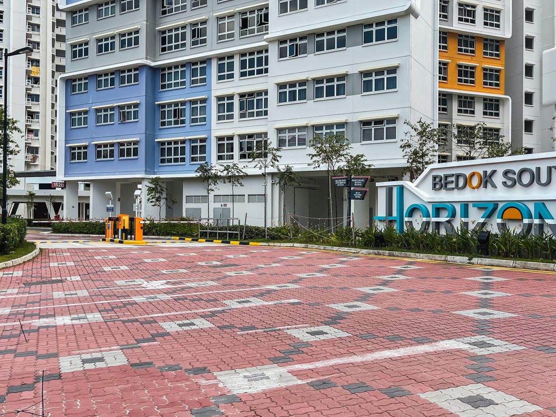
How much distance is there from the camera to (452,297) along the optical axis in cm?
1094

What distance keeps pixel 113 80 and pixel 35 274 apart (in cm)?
3428

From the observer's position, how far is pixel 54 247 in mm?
24760

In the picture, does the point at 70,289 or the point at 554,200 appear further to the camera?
the point at 554,200

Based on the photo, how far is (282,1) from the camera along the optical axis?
123ft

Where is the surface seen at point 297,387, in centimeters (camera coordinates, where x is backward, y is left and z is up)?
(-545, -19, -179)

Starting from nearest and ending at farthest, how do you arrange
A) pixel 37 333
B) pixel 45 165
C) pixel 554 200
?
pixel 37 333, pixel 554 200, pixel 45 165

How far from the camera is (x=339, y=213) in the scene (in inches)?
1617

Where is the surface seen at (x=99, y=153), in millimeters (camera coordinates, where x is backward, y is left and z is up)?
(-46487, 15540, 4763)

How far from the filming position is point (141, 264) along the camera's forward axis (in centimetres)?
1718

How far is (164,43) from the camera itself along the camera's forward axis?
44.8 meters

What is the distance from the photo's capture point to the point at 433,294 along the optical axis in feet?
37.4

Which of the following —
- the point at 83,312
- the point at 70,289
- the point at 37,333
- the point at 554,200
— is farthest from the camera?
the point at 554,200

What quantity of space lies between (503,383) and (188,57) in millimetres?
40751

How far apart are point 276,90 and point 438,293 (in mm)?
28147

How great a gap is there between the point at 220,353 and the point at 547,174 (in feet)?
46.5

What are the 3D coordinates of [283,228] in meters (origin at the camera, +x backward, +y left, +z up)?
(-30.33, -0.32, -1.14)

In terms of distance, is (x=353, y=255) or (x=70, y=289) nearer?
(x=70, y=289)

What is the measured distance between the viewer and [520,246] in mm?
17395

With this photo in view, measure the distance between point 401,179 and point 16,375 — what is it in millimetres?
31236

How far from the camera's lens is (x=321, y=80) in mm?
35786

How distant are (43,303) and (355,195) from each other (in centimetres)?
1554
